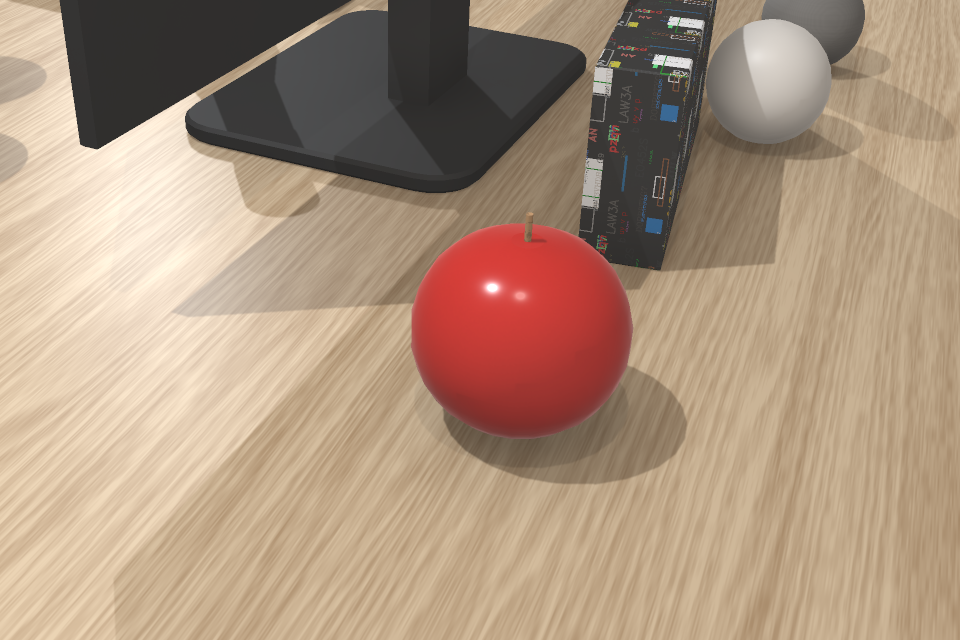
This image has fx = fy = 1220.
Range to the ball at <768, 81>? Answer in centimeters. Digits only. 63.2
Range to the box at <644, 127>? Answer in centimeters. Digits only. 51.7
Range to the monitor at <319, 82>? Answer in centimeters. Digits only. 69.8
Range to the spot at pixel <221, 1>? Answer in centimeters. Digits only. 50.9
Range to the spot at pixel <512, 11>? Answer in centimeters. Digits only. 85.2
Range to the spot at pixel <367, 0>? Answer in centimeters. Digits only. 85.8
